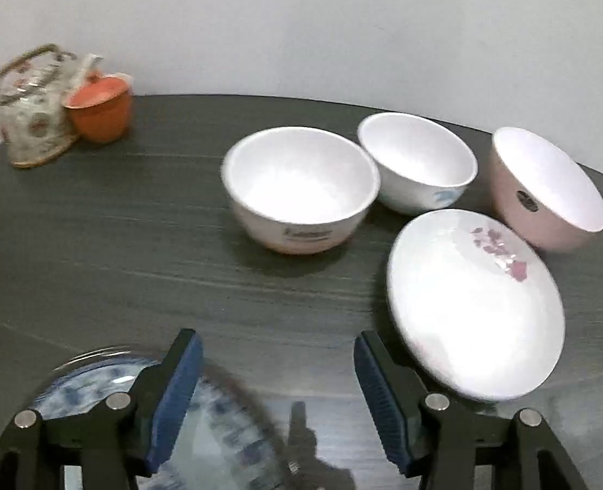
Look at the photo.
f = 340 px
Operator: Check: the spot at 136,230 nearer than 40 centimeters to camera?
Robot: Yes.
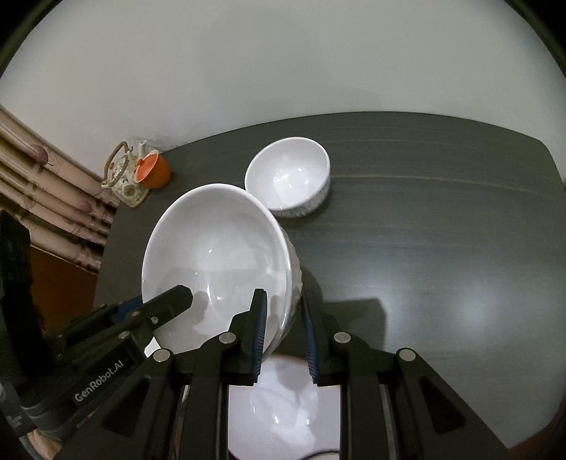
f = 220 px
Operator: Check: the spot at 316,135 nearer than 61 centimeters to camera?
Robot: Yes.
